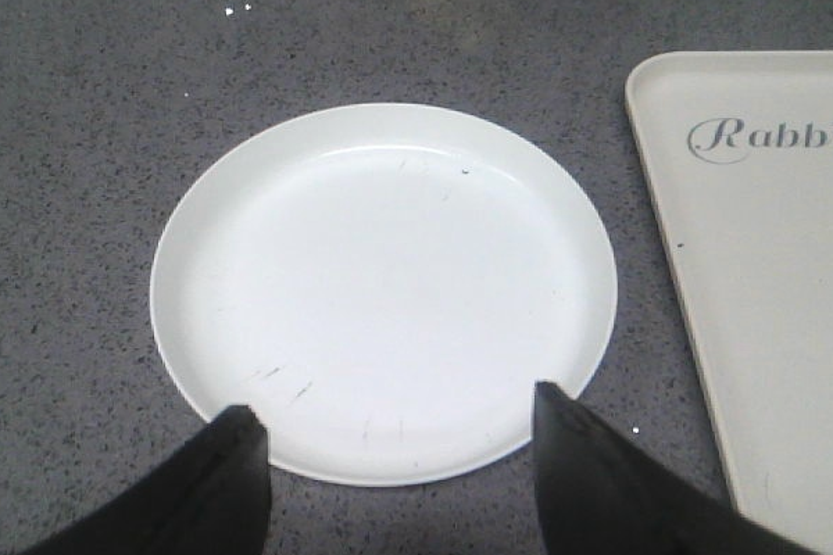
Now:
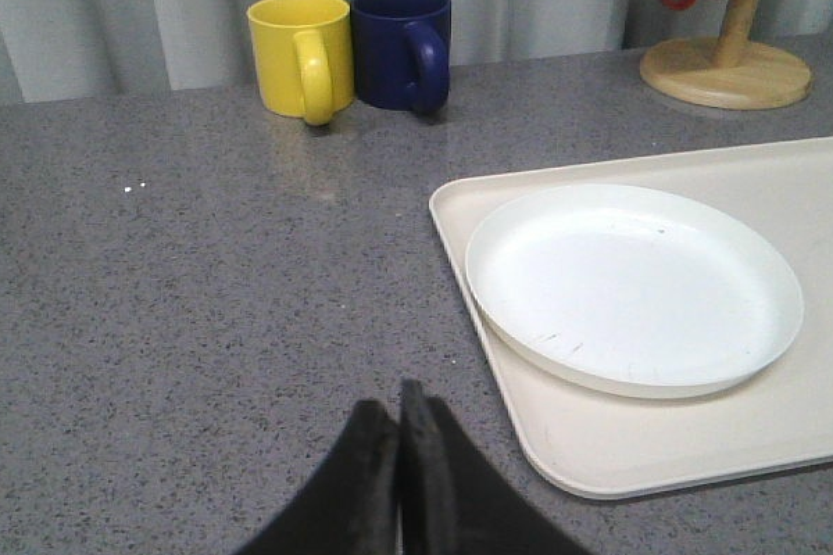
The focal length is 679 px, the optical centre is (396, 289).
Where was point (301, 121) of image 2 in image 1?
out of view
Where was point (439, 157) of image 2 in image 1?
[640, 8]
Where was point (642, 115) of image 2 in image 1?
out of view
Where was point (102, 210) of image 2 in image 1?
[194, 35]
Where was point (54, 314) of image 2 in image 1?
[129, 182]
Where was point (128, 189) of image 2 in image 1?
[228, 8]
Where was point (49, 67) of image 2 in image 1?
out of view
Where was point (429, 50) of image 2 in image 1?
out of view
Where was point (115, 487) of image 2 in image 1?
hidden
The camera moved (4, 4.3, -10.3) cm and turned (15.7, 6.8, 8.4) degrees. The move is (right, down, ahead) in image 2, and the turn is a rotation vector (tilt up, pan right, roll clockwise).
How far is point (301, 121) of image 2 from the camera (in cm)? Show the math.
In image 1: out of view, so can't triangulate
Estimated depth ≈ 60.3 cm
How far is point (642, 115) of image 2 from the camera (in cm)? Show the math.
In image 1: out of view, so can't triangulate
Estimated depth ≈ 59.5 cm
